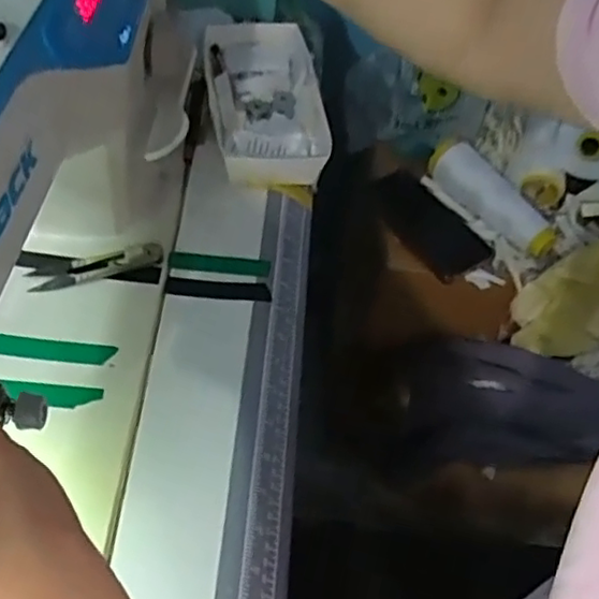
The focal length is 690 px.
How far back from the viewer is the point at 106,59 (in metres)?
0.396

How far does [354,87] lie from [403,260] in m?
0.224

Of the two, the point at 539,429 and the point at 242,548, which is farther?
the point at 539,429

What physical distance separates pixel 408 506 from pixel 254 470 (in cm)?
43.0

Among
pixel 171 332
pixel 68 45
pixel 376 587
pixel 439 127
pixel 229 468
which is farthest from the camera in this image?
pixel 439 127

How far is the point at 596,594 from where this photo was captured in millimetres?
315

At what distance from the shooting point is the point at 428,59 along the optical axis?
1.576 ft

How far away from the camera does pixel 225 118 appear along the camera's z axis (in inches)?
24.52

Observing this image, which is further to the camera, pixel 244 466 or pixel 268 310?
pixel 268 310

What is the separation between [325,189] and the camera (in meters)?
0.874

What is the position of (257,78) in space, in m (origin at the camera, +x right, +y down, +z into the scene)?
(-0.042, -0.199, 0.668)

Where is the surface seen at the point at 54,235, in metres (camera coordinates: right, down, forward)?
(-0.194, -0.049, 0.537)

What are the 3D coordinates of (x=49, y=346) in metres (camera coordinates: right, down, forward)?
(-0.177, 0.033, 0.471)

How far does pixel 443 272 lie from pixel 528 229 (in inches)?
4.47

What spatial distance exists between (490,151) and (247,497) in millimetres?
617

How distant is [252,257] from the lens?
54.5 cm

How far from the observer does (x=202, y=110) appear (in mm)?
628

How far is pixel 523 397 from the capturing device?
32.51 inches

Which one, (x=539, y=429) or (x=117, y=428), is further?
(x=539, y=429)

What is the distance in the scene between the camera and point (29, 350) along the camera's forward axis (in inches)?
18.35

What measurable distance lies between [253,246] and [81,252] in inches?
5.38

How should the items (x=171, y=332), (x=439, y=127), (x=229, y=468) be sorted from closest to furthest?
(x=229, y=468) < (x=171, y=332) < (x=439, y=127)

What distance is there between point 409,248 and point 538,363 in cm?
20.9
